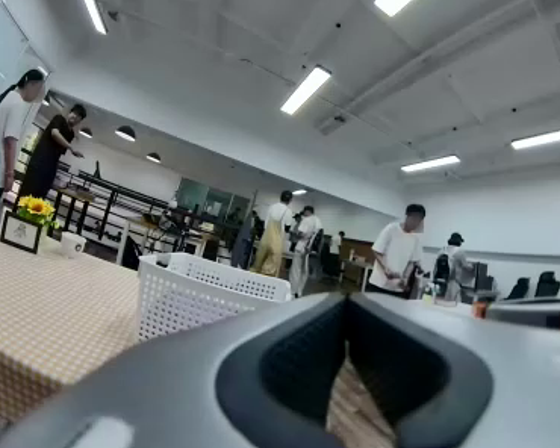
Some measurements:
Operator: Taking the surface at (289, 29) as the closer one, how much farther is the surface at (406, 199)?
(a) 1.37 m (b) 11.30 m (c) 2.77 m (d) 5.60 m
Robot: c
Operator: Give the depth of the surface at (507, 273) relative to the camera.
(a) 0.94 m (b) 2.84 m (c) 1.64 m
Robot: b
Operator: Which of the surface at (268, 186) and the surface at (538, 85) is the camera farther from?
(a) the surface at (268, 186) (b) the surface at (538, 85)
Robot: a
